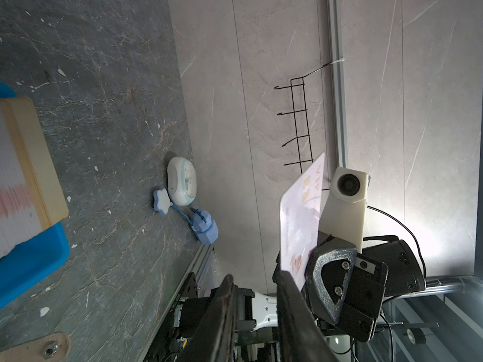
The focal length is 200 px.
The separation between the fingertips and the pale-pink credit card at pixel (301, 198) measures 4.5 cm.
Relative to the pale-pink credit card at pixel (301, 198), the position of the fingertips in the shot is lower.
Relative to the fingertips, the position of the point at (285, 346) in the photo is lower.
